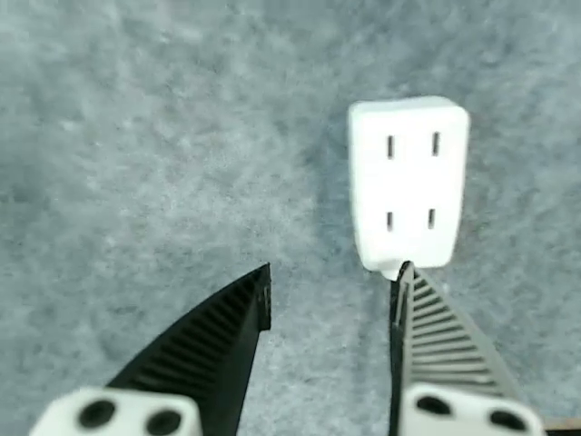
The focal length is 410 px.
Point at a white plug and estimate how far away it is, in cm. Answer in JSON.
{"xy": [408, 144], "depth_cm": 11.5}
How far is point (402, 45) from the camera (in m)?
0.11
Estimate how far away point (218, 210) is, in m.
0.14
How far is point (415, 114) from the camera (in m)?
0.11
